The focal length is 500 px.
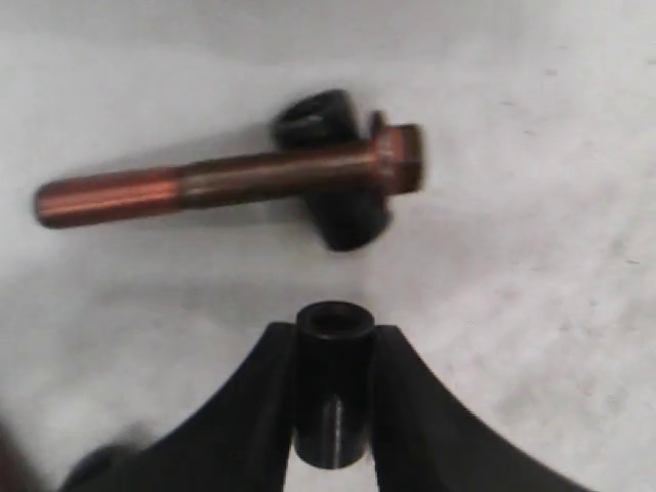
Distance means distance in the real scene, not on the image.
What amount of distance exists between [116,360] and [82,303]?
0.017 m

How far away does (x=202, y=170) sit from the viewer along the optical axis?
10.1 centimetres

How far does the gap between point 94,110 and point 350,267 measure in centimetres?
7.3

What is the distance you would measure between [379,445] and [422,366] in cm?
1.9

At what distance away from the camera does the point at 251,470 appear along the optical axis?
2.43 inches

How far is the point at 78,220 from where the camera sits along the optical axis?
3.99 inches

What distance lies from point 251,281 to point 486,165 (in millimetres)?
74

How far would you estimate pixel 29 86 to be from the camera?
0.097m

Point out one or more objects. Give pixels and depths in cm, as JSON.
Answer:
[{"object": "sleeve", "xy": [333, 401], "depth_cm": 10.5}]

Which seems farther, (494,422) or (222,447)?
(494,422)

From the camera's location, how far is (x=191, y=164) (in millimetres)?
103

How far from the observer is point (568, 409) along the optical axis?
7.72 inches

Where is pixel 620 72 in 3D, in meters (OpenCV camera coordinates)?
(0.089, -0.046, 0.156)

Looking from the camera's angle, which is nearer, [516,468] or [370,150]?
[516,468]

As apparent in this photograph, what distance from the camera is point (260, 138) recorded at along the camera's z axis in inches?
4.64

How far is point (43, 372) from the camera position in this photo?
114mm

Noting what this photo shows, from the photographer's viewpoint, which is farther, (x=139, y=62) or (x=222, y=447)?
(x=139, y=62)

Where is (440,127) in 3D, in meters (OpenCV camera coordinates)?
(0.030, -0.026, 0.136)
